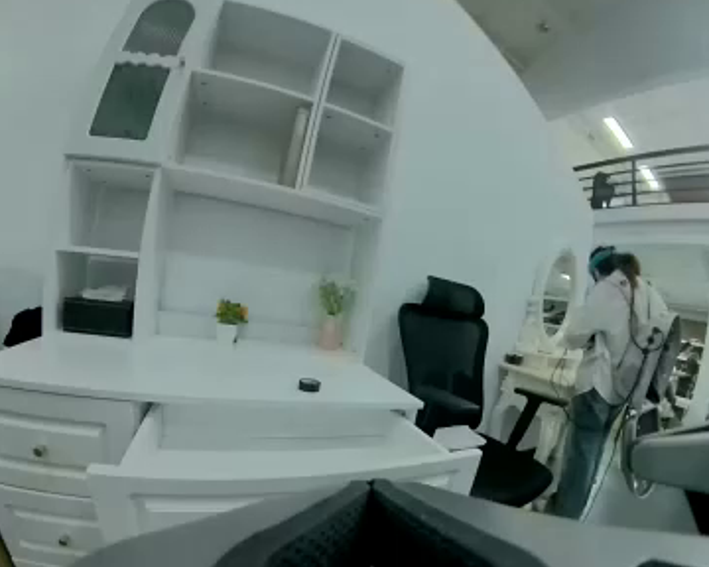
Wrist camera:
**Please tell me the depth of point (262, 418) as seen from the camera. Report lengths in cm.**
approx. 60 cm

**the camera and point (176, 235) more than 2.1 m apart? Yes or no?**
no

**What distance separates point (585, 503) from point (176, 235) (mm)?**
approx. 2240 mm

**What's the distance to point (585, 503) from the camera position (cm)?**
approx. 102 cm

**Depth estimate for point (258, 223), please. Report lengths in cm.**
approx. 109 cm

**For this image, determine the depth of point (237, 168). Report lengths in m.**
approx. 1.05 m

